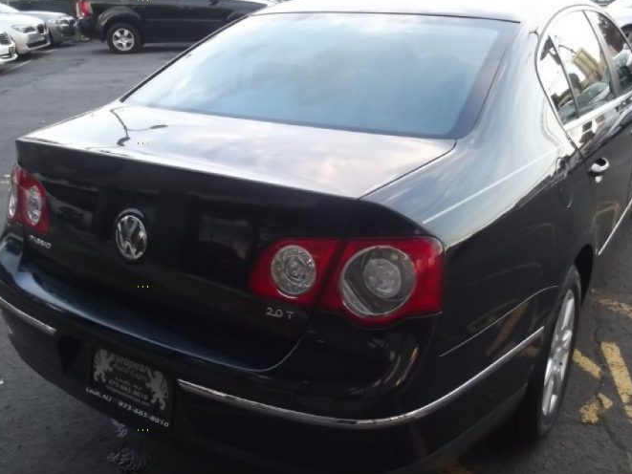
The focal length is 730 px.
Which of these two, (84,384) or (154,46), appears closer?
(84,384)

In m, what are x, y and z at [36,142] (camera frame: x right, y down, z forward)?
(-0.95, -0.32, 2.50)

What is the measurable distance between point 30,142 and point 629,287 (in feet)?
11.0

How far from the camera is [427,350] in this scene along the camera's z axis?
1.89 m

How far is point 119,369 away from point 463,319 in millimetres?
1051

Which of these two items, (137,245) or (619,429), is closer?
(137,245)

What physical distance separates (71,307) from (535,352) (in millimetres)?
1536

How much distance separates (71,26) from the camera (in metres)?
18.6

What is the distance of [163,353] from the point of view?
6.89ft

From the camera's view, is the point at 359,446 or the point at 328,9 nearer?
the point at 359,446

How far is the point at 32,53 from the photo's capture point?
17.1 meters

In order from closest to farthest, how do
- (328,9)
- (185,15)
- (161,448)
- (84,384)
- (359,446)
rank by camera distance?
(359,446), (84,384), (161,448), (328,9), (185,15)

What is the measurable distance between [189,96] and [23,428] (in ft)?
4.90

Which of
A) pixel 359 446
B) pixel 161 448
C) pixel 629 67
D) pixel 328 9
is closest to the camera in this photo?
pixel 359 446

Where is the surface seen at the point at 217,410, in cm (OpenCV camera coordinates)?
(-27, 48, 203)

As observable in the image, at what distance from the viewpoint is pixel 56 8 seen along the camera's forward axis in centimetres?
2314

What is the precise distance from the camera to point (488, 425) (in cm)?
225

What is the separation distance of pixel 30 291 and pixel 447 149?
145cm

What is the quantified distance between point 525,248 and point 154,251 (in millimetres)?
1148

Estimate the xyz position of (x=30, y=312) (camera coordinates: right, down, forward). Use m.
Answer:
(-0.95, 0.25, 2.44)

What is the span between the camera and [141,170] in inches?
84.8

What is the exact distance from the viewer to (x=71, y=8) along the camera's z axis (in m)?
22.9

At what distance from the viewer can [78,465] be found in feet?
8.88
